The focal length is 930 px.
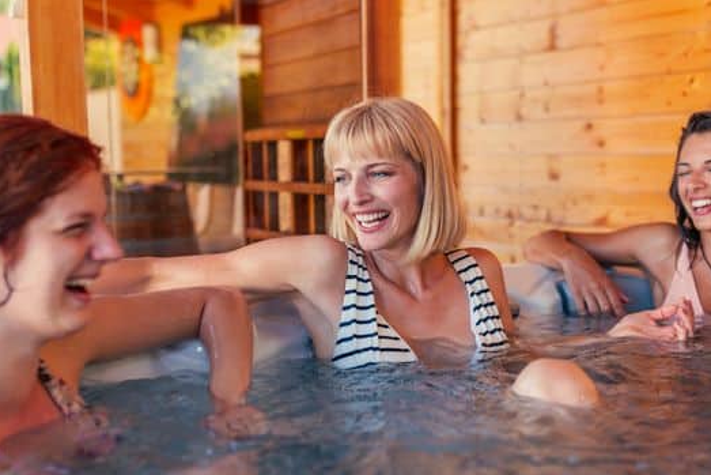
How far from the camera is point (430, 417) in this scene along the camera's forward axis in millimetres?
1858

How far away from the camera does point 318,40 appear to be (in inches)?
166

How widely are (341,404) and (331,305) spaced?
0.30 m

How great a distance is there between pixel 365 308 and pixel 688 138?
1.21 meters

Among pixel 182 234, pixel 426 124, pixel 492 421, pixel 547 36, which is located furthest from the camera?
pixel 547 36

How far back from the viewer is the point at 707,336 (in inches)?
100.0

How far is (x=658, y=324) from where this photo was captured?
2447 mm

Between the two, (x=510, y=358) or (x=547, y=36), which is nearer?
(x=510, y=358)

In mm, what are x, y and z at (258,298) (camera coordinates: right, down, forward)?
(-230, 146, 2232)

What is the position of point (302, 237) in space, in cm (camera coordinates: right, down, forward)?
(-12, 0, 220)

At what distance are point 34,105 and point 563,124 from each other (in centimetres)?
335

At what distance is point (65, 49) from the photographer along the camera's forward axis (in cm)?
290

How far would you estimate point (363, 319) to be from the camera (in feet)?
7.12

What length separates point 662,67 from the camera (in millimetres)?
4749

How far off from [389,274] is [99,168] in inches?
38.5

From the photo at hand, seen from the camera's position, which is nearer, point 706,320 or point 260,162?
point 706,320

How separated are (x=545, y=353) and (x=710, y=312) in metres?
0.67

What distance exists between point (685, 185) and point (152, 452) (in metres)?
1.78

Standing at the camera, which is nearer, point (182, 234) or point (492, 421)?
point (492, 421)

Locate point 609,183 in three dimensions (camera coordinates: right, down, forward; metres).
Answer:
(1.39, -0.30, 5.08)

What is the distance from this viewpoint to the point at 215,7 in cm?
468

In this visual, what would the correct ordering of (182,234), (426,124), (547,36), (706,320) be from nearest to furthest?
(426,124) → (706,320) → (182,234) → (547,36)

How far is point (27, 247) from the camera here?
135 centimetres
